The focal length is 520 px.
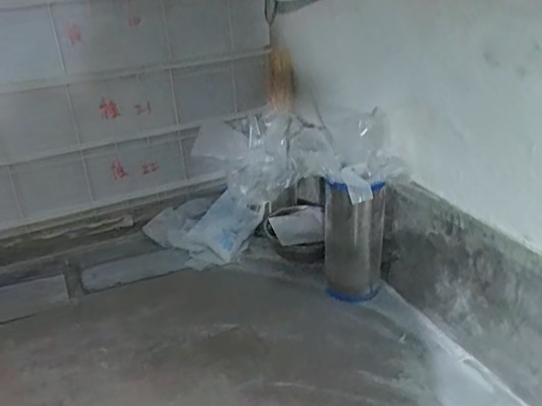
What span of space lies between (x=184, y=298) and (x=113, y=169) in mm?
274

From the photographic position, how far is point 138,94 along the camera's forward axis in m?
0.87

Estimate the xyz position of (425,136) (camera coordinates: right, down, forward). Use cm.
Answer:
(21.4, -9.2, 72.2)

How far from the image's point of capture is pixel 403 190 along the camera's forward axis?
2.604 ft

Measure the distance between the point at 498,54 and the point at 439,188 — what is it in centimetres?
19.9

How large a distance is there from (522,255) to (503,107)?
0.18 metres

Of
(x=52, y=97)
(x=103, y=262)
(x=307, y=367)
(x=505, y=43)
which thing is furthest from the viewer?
(x=103, y=262)

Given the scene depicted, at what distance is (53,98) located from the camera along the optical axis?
2.589 ft

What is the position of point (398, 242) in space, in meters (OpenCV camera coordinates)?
(0.205, 0.064, 0.834)

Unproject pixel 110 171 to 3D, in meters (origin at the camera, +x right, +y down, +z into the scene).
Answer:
(-0.286, -0.056, 0.931)

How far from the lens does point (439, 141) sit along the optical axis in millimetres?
704

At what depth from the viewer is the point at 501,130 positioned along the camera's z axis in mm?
619

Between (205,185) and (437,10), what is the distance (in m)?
0.54

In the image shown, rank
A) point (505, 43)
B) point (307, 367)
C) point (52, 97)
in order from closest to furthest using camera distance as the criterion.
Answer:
point (505, 43)
point (307, 367)
point (52, 97)

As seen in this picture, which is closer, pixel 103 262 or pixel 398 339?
pixel 398 339

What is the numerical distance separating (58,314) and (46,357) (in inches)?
3.49

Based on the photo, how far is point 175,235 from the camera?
3.335 feet

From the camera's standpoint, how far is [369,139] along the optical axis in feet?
2.41

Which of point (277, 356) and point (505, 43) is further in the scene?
point (277, 356)

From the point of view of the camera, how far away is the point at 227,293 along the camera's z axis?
2.743 ft

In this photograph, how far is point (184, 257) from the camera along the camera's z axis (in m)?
0.95

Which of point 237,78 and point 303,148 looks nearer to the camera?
point 303,148

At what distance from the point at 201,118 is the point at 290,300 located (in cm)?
37.4
